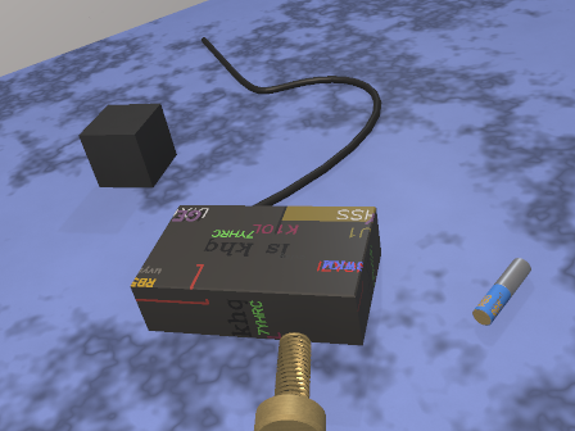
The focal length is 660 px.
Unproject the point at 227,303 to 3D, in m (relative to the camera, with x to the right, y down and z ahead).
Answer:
(-0.030, 0.044, 0.334)

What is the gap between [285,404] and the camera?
27.2 centimetres

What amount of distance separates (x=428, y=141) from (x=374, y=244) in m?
0.144

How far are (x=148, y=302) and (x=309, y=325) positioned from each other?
8.7 centimetres

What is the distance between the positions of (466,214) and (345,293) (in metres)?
0.124

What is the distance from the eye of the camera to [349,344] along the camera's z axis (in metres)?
0.331

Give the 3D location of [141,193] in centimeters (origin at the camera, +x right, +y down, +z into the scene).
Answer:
(-10.6, -1.6, 48.2)

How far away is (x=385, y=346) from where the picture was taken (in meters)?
0.327

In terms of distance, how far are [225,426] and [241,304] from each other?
0.059 meters

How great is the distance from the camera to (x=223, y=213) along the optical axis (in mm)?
381

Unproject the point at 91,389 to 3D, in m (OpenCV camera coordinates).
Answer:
(-0.099, 0.088, 0.338)

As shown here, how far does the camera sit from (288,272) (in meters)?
0.330

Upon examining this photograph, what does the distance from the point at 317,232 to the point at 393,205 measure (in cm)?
8.5

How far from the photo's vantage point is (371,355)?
32.4 cm

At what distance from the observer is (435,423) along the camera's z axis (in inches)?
11.32

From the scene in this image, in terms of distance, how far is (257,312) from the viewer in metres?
0.333

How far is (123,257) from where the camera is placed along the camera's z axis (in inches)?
16.65
